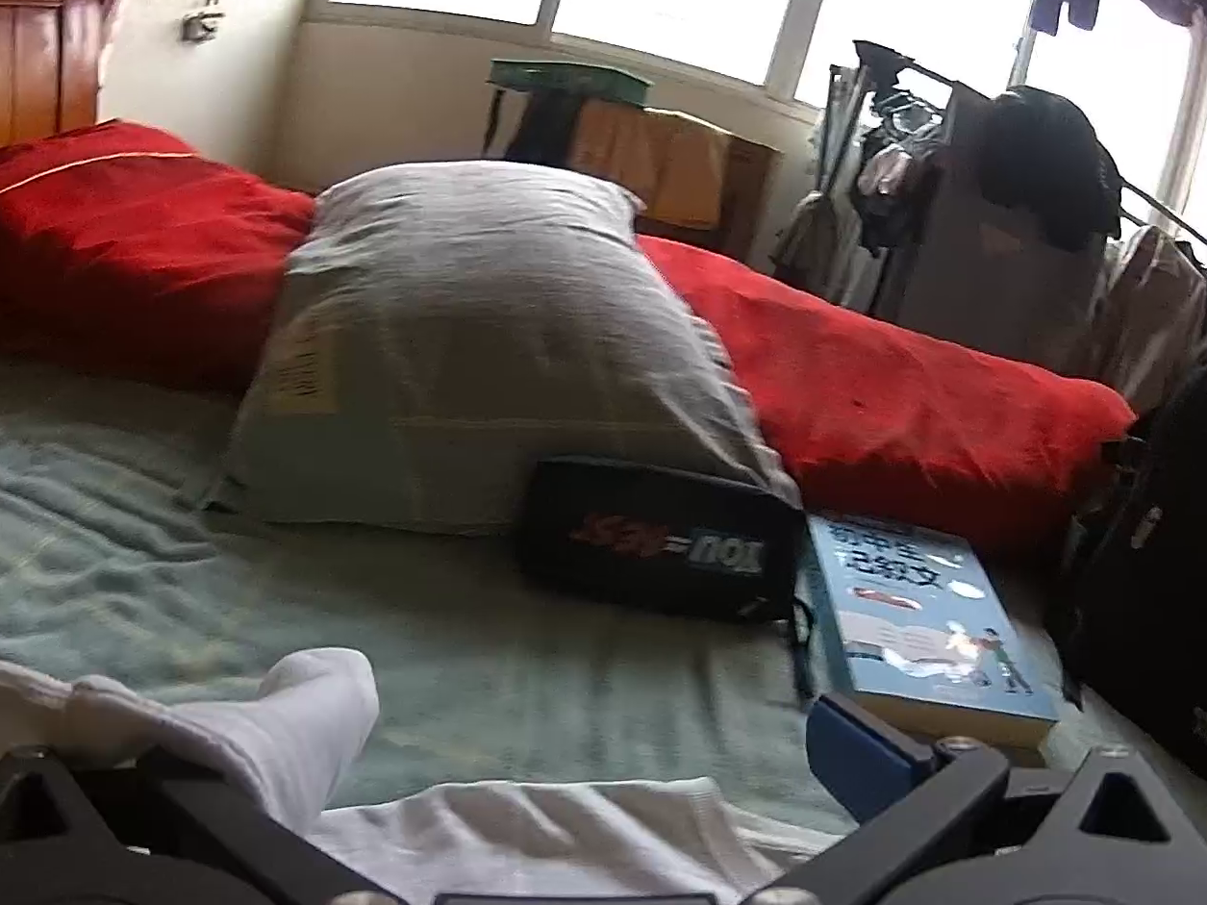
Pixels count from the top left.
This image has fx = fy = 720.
To move the black pouch at (661, 544) onto the spot of the sleeve cuff at (275, 718) by the shortest path, which way does it go in the image, right or left?
=> left
Suppose the sleeve cuff at (275, 718) gets flicked horizontally so it crosses the whole picture before leaving. Does it go left or right?
=> right
